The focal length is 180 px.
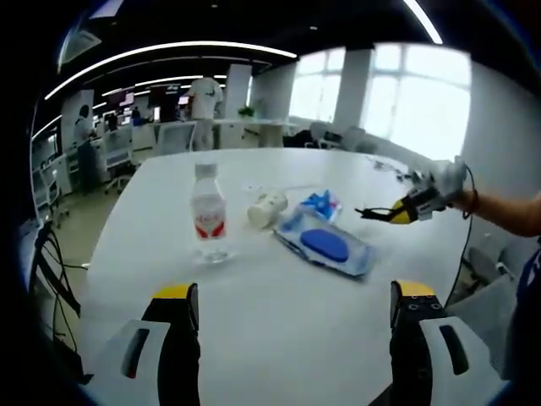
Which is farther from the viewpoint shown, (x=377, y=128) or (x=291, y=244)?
(x=377, y=128)

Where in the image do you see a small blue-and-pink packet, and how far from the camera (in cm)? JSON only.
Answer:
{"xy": [322, 203], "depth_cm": 50.0}

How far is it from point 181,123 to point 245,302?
5.172 ft

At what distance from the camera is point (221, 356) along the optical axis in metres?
0.16

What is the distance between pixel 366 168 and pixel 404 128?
169.9cm

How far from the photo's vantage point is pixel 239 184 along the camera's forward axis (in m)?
0.59

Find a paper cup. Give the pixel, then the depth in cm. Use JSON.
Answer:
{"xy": [267, 208], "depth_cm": 38.7}

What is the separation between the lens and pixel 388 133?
2213 mm

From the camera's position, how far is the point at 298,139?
2702 millimetres

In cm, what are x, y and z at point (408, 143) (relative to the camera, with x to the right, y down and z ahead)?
(168.1, -90.3, 197.1)

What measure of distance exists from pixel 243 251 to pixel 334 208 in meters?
0.30

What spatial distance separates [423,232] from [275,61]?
5.80m

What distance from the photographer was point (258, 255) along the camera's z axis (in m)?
0.33

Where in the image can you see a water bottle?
(208, 213)

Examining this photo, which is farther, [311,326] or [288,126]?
[288,126]

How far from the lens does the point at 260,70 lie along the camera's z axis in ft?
16.18

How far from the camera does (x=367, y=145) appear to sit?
2.58 metres

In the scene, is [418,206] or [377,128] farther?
[377,128]

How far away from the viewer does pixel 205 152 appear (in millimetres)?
900

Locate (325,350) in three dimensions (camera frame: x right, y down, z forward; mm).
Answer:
(51, 192, 183)
